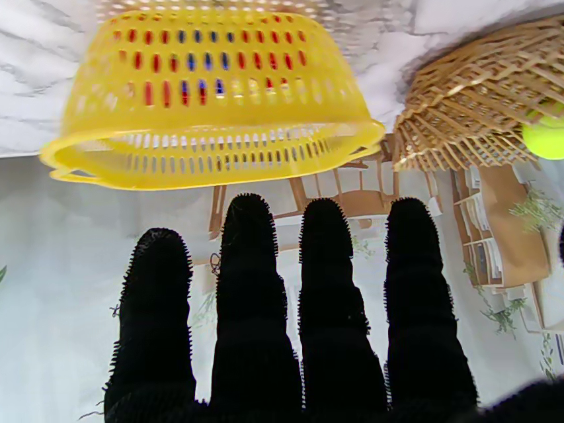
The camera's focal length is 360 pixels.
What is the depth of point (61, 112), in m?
0.280
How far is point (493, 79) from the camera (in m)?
0.231
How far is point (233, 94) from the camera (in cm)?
14.9
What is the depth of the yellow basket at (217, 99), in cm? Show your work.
Actual span ~ 12.5 cm
Edges: (68, 102), (362, 96)
Apparent span = sqrt((362 - 68)**2 + (102 - 96)**2) = 294 px
Distance = focal length * actual span / apparent span = 360 * 12.5 / 294 = 15.3 cm
